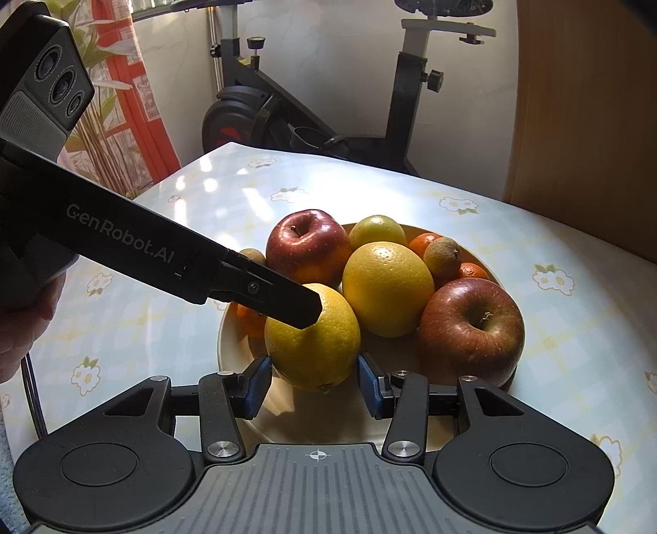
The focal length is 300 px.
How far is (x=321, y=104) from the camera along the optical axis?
1.02m

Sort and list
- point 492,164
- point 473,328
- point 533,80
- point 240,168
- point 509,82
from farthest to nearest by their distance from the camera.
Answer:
1. point 492,164
2. point 509,82
3. point 240,168
4. point 533,80
5. point 473,328

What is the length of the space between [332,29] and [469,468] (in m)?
1.17

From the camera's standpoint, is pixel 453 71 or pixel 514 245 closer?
pixel 514 245

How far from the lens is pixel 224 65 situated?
781 millimetres

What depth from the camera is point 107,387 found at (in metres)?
0.21

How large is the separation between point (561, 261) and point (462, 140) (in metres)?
0.79

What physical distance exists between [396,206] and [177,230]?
28.2cm

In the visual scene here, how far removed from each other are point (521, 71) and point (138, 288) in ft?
1.60

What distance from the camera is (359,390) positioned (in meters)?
0.18

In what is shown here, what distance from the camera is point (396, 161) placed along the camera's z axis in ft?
2.40

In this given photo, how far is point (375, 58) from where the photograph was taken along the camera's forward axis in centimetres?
78.4

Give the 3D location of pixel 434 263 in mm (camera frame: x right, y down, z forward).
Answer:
(75, -15, 182)

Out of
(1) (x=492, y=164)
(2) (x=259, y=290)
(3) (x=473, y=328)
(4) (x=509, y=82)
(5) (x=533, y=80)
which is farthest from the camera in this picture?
(1) (x=492, y=164)

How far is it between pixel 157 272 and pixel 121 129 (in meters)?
0.85

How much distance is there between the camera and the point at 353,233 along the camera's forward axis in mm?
227

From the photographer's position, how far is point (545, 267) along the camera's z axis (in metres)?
0.23

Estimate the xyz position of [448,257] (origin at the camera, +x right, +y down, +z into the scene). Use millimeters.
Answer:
(83, -19, 179)

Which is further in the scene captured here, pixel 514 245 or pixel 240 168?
pixel 240 168

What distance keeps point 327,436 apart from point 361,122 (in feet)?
3.56

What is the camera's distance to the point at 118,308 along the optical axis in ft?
0.91

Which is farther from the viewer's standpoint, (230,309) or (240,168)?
(240,168)

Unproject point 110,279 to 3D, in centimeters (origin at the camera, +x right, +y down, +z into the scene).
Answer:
(-25.3, -1.0, 31.7)
